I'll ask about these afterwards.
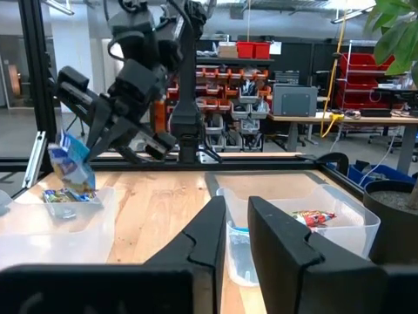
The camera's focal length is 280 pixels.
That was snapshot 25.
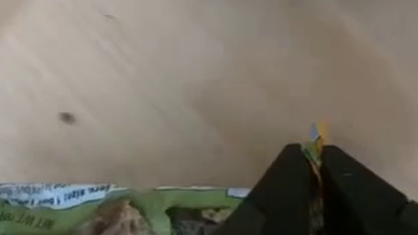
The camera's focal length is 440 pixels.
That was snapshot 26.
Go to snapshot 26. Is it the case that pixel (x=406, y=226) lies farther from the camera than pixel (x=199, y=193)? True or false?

False

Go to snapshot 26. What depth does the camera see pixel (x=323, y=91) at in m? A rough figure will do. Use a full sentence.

Relative to the camera, pixel (x=323, y=91) sits at a depth of 0.1 metres.

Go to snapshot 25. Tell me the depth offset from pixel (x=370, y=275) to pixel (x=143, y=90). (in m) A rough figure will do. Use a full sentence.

Along the depth axis, pixel (x=143, y=90) lies beyond pixel (x=370, y=275) by 0.3 metres.

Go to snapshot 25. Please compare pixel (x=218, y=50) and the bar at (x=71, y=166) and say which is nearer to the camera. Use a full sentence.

Weighing pixel (x=218, y=50) against the bar at (x=71, y=166) for camera distance, the nearer is the bar at (x=71, y=166).

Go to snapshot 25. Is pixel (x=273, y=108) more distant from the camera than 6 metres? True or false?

False

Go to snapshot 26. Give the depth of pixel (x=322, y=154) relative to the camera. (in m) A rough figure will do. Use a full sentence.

Along the camera's viewing axis, pixel (x=322, y=154) is 0.1 metres out.

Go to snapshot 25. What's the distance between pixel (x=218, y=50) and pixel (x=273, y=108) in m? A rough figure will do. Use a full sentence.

The straight-line distance between pixel (x=218, y=50) and pixel (x=273, y=108) is 0.7 metres.

